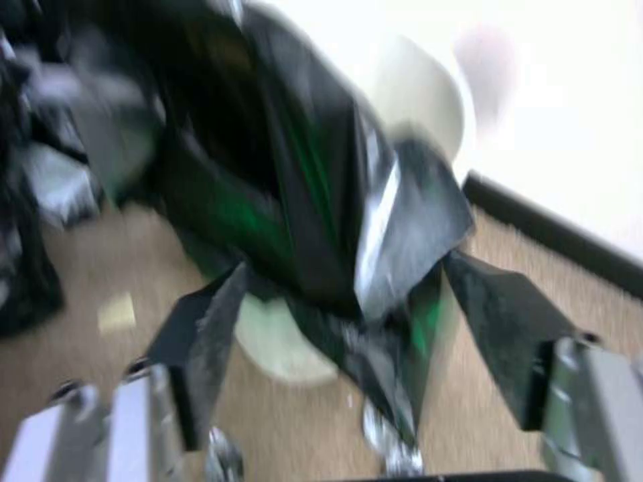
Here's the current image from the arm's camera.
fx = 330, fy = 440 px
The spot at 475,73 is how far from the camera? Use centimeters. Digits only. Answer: 52.5
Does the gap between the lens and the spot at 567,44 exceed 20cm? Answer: Yep.
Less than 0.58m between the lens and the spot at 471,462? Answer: Yep.
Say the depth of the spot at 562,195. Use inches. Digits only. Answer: 22.3
